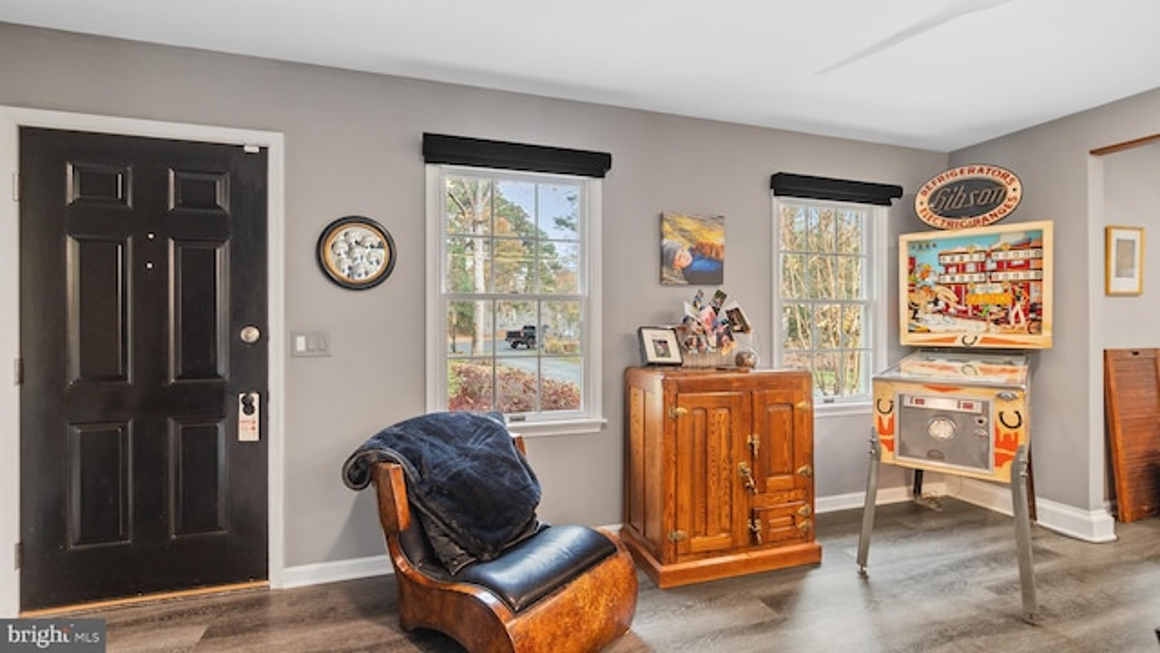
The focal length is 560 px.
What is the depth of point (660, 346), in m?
3.268
